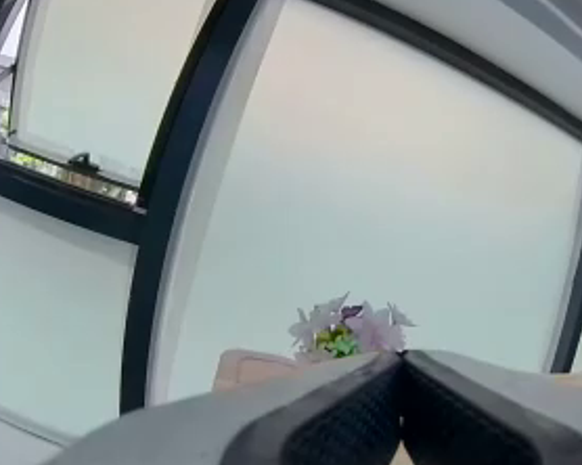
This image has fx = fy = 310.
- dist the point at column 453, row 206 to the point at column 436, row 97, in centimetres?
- 40 cm
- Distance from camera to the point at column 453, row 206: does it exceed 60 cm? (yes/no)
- yes
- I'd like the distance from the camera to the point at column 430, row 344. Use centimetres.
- 106 cm
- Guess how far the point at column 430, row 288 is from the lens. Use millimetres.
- 1033 mm
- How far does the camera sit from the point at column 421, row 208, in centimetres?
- 100 cm
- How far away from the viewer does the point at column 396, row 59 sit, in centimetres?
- 95 cm
